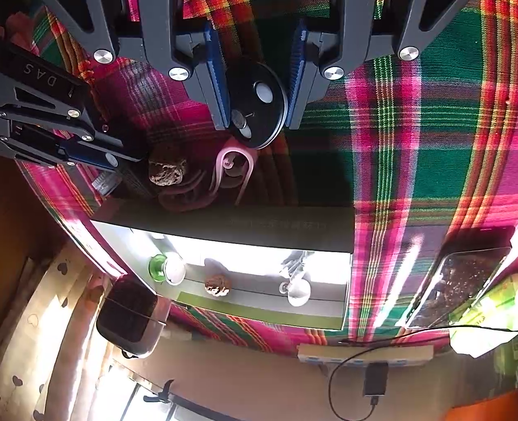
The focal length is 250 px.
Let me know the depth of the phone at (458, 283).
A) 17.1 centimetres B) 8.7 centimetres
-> A)
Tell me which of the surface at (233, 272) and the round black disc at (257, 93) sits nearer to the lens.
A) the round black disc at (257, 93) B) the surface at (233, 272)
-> A)
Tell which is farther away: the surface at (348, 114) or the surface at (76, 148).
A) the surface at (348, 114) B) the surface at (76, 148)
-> B)
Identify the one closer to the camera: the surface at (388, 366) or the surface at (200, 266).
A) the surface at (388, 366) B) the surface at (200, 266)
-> B)
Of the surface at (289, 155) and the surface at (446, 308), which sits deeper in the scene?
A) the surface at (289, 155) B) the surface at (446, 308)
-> B)
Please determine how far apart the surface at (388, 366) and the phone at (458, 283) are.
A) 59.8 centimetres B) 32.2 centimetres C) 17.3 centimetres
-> B)
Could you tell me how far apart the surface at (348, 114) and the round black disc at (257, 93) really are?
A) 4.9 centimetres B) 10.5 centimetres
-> A)
